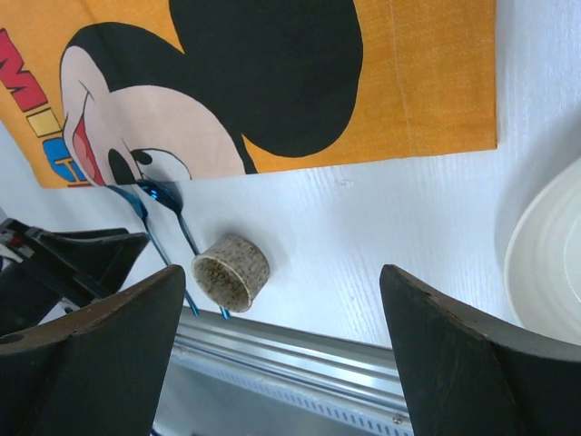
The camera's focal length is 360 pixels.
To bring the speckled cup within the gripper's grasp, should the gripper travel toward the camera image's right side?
no
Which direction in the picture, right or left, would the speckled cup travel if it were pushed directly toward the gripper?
right
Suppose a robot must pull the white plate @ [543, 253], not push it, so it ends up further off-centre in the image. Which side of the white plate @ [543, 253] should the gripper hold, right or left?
right
